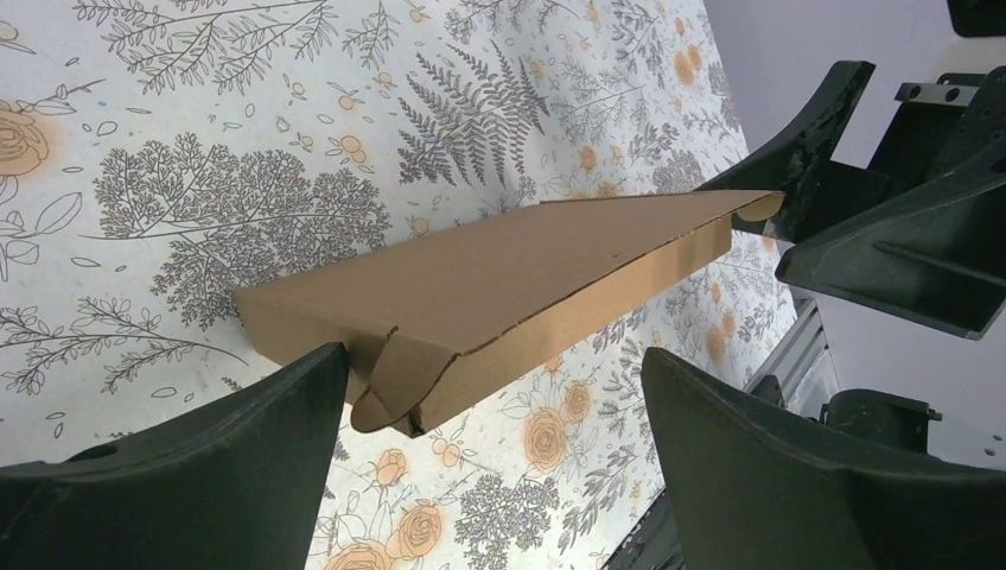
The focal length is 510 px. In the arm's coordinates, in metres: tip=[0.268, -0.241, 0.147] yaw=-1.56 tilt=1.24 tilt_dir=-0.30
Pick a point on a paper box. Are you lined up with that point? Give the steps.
Paper box: at (459, 305)
Going straight down, the gripper lands at: (498, 354)
Error right in the image ≈ -0.005 m
Error up in the image ≈ 0.016 m
Image right, in the arm's axes = (cos(yaw), sin(yaw)) = (cos(-1.56), sin(-1.56)) = (0.011, -1.000)
Image up, in the arm's axes = (-sin(yaw), cos(yaw)) = (1.000, 0.011)
Move = error right × image right + error up × image up = -0.005 × (0.011, -1.000) + 0.016 × (1.000, 0.011) = (0.016, 0.005) m
Target = tip + move = (0.268, -0.241) + (0.016, 0.005) = (0.284, -0.236) m
Length of the move = √(0.016² + 0.005²) = 0.017 m
Lined up (within 0.02 m)? 0.017 < 0.02, so yes
